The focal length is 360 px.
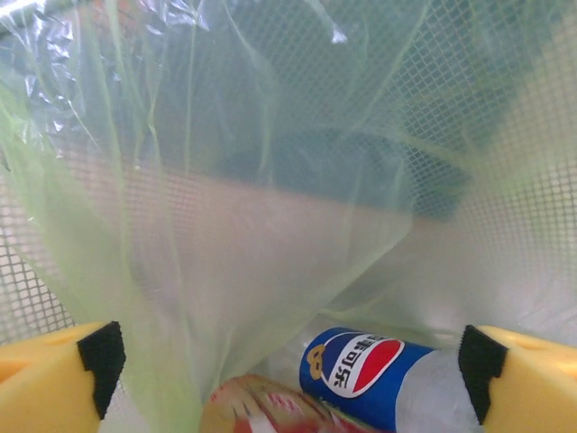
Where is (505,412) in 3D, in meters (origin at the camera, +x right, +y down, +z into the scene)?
(0.048, 0.043, 0.077)

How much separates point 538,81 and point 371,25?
0.059 meters

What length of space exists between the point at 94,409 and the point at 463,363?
0.310 ft

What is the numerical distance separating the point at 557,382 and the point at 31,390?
95 mm

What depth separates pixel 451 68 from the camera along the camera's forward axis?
124mm

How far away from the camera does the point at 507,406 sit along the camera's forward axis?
0.251ft

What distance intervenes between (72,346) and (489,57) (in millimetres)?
146

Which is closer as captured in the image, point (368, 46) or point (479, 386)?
point (479, 386)

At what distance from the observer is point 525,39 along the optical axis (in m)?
0.110

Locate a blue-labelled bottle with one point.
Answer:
(361, 364)

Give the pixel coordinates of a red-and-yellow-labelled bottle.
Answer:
(261,405)

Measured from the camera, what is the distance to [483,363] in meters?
0.085

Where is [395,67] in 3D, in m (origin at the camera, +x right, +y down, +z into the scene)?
(0.040, -0.055, 0.129)

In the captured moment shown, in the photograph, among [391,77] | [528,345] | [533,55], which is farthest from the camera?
[391,77]

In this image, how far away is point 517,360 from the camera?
2.88 inches

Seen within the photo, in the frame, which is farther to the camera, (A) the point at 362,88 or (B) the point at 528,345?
(A) the point at 362,88

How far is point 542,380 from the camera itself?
0.217 feet

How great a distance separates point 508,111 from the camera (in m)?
0.130

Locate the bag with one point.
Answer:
[180, 226]

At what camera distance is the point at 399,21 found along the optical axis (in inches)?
4.53
